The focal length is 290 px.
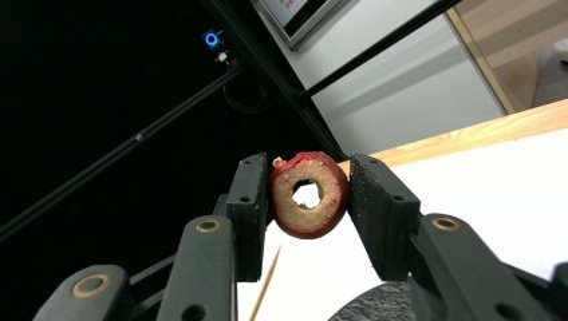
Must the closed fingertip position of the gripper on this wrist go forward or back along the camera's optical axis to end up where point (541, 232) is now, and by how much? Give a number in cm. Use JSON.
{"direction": "forward", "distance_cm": 10.0}

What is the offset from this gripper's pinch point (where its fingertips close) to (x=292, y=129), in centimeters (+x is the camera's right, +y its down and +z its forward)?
(4.5, -18.8, 159.1)

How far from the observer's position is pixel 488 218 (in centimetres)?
25.2

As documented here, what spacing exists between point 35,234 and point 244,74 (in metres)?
1.148

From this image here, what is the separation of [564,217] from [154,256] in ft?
4.341

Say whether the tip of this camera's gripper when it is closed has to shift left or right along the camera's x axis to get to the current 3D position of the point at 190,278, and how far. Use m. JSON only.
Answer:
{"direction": "left", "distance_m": 0.025}

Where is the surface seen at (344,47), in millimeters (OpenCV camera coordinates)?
(336, -617, 1587)

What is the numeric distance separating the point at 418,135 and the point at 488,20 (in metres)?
0.612

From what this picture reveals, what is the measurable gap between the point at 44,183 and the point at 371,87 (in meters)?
1.563

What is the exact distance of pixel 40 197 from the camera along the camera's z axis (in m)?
1.072

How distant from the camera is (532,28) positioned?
111.3cm

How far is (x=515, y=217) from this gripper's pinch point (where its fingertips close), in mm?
223

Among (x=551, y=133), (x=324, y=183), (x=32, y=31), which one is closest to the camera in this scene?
(x=324, y=183)

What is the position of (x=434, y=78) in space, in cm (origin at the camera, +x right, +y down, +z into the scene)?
(72.3, -39.2, 138.5)

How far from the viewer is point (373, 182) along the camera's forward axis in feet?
0.274

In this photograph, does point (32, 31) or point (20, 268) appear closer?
point (20, 268)

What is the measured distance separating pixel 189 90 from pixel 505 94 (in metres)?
1.450

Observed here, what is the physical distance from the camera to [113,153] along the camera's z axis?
1.191 m

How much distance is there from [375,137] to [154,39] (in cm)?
131.5

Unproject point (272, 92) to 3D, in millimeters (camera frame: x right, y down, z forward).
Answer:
(-59, -364, 1576)

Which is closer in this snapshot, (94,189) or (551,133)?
(551,133)

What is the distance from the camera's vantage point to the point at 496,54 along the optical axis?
47.79 inches

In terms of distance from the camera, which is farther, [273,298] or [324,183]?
[273,298]

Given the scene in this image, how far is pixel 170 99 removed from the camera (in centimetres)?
139.1

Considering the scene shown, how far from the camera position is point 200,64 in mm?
1508

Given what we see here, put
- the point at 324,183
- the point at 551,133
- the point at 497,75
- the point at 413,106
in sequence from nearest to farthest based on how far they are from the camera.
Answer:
the point at 324,183 → the point at 551,133 → the point at 497,75 → the point at 413,106

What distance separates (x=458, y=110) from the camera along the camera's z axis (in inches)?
54.91
